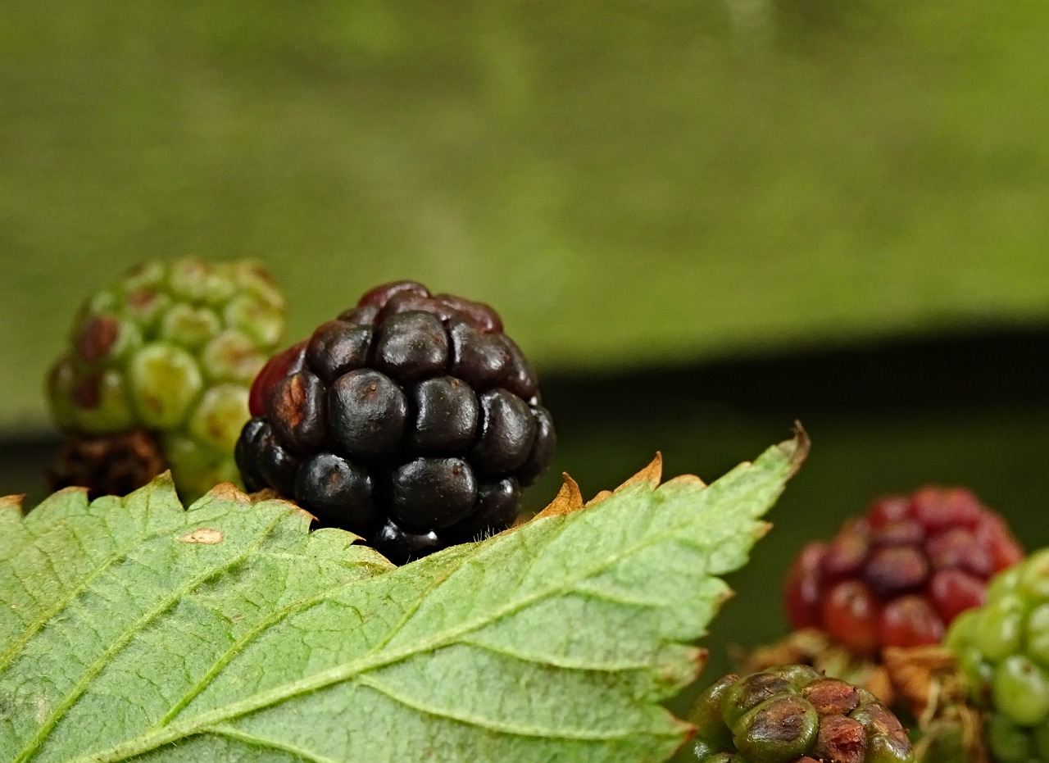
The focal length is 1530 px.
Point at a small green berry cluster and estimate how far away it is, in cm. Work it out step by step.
Pixel: (171, 361)
Edges: (68, 433), (270, 277)
Apparent size = sqrt((270 - 68)^2 + (433 - 277)^2) = 255 px
Real size ≈ 1.7 cm
Distance from the camera = focal length * real size / apparent size = 1530 * 1.7 / 255 = 10.2 cm
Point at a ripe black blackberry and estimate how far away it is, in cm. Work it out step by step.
Pixel: (400, 423)
Edges: (246, 426), (551, 420)
Apparent size = sqrt((551 - 246)^2 + (426 - 420)^2) = 305 px
Real size ≈ 1.7 cm
Distance from the camera = focal length * real size / apparent size = 1530 * 1.7 / 305 = 8.5 cm
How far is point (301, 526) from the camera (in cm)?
7.9
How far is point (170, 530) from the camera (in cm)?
8.0
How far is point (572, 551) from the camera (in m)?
0.07
